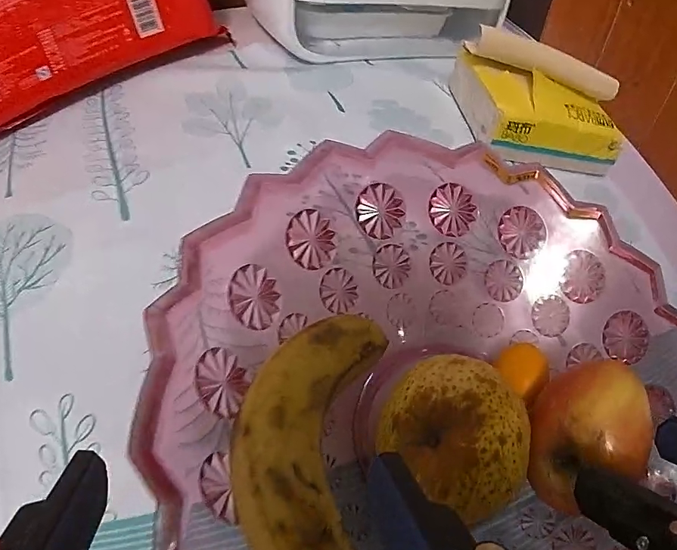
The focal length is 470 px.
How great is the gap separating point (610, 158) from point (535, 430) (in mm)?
293

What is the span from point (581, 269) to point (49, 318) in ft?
1.01

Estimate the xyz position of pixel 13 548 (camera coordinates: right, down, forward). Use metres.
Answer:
(-0.057, 0.049, 0.057)

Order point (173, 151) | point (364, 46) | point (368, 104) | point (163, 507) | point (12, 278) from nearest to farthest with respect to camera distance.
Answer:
point (163, 507) < point (12, 278) < point (173, 151) < point (368, 104) < point (364, 46)

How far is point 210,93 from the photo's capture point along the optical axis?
1.196ft

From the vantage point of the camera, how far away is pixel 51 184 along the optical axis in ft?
0.95

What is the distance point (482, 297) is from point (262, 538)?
18.0 cm

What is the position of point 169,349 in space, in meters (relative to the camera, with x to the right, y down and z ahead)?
(-0.061, 0.026, 0.159)

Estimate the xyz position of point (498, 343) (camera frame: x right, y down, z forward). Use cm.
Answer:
(9.2, 3.5, 25.2)

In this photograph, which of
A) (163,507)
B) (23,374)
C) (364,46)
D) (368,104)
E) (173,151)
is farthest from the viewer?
(364,46)

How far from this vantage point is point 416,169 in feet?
0.81

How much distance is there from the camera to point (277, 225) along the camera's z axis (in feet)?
0.70

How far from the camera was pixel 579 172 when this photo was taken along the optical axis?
370 mm

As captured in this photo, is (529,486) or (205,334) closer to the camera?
(205,334)

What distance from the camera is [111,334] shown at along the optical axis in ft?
0.75

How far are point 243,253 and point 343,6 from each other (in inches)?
11.12

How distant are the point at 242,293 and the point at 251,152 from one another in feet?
0.52

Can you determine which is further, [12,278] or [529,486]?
[12,278]

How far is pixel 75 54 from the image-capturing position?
31.2cm

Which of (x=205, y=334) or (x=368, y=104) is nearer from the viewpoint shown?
(x=205, y=334)

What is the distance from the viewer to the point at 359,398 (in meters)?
0.23

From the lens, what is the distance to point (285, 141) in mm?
334

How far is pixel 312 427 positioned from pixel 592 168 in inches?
13.89
